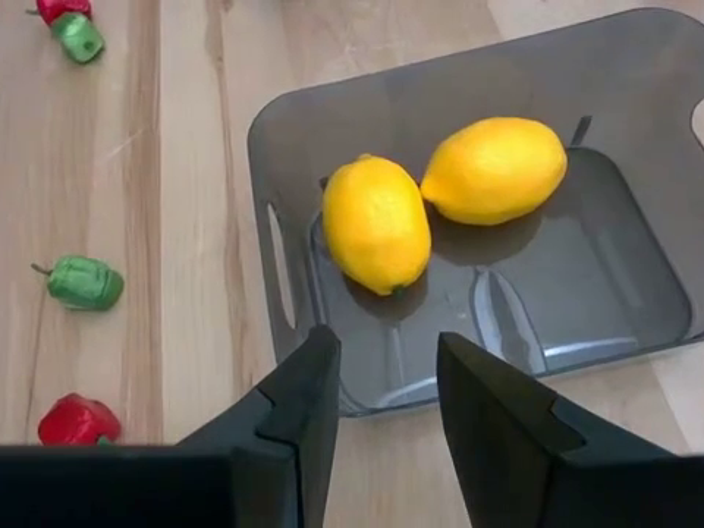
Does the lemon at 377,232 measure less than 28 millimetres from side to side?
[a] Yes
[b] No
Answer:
[b]
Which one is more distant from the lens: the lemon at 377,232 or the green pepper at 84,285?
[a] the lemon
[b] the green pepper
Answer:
[b]
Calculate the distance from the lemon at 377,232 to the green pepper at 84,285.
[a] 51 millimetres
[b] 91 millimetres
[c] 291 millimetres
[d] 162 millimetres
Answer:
[d]
